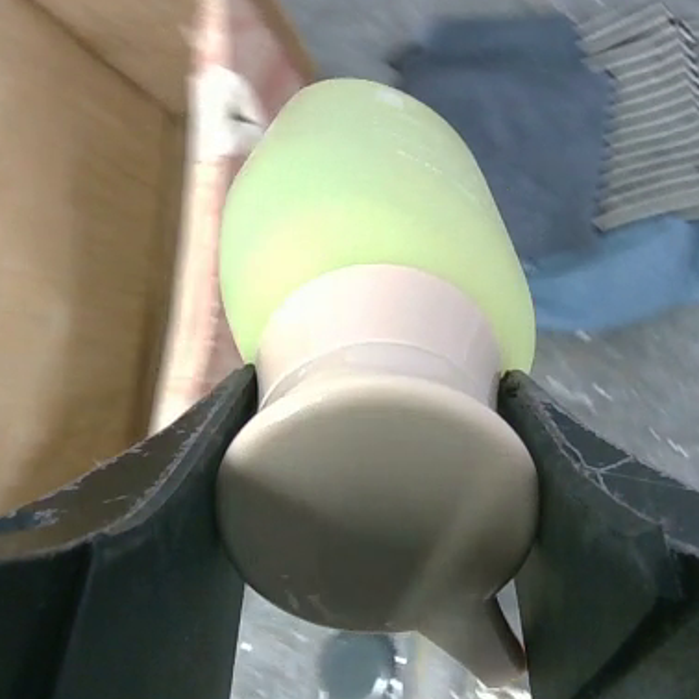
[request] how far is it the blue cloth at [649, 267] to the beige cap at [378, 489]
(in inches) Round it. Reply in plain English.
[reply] Looks like 16 inches.
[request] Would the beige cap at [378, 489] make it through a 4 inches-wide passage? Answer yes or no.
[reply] yes
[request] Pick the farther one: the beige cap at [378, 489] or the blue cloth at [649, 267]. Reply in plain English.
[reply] The blue cloth is more distant.
